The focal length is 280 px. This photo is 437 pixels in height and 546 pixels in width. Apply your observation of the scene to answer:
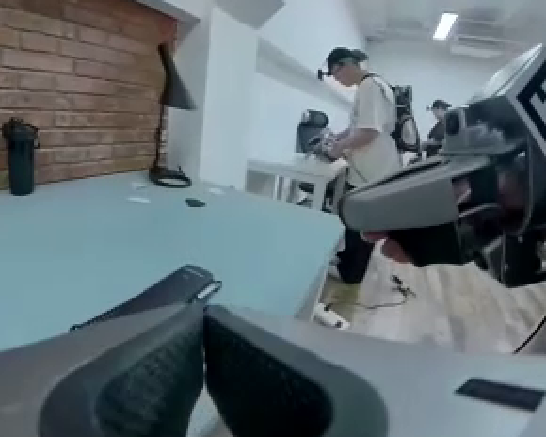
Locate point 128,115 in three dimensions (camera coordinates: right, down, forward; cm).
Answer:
(-52.3, -37.1, 90.4)

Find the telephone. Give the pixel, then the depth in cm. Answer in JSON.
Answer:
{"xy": [168, 294], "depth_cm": 31.5}

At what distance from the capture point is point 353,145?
5.465ft

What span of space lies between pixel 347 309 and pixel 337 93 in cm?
262.4

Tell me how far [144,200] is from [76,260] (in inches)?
13.91

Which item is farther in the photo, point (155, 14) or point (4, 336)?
point (155, 14)

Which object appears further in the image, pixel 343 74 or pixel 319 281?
pixel 343 74

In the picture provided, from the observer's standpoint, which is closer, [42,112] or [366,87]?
[42,112]

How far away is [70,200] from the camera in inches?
24.31

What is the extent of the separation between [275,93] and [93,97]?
159.5 centimetres

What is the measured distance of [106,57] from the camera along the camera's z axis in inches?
28.77

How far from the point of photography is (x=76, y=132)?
728 mm

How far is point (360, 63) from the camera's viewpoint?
155.5 centimetres

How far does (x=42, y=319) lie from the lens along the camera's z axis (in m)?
0.27

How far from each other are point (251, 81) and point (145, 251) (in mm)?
1076

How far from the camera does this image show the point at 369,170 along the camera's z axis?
169.9cm

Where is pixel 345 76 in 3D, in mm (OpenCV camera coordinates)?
(469, -832, 1604)

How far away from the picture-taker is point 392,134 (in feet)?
5.39
